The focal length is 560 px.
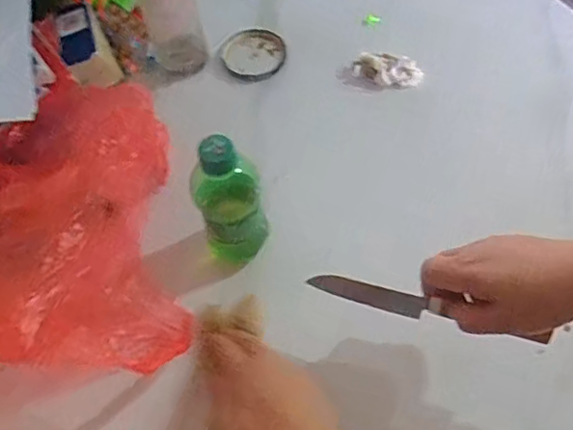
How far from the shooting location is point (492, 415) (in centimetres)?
48.6

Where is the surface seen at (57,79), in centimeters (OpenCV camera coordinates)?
(-25.9, -15.3, 63.9)

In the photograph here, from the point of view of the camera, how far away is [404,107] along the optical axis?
2.260 feet

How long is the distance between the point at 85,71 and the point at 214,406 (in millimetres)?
414

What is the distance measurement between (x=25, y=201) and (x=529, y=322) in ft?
1.344

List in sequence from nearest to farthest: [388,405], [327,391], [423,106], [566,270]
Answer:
[566,270], [327,391], [388,405], [423,106]

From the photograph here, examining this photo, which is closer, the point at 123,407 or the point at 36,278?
the point at 36,278

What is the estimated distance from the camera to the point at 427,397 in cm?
49.4

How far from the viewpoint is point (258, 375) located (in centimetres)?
43.8

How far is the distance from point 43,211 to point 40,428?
0.644ft

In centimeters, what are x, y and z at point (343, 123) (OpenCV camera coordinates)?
(7.1, -11.2, 69.6)

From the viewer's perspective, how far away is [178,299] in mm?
532

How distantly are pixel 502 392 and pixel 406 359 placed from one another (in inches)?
3.42

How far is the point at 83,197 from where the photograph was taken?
1.491 ft

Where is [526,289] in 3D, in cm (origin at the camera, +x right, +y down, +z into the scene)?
(16.7, 5.2, 39.4)

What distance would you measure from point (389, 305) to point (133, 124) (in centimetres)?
28.5

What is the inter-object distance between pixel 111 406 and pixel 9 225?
0.589ft

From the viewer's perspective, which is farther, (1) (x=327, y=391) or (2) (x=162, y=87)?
(2) (x=162, y=87)

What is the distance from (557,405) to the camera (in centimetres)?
49.5

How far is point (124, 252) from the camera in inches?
21.09

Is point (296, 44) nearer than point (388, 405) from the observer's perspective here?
No

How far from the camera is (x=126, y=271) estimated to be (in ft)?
1.732

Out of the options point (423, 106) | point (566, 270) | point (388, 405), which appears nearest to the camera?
point (566, 270)
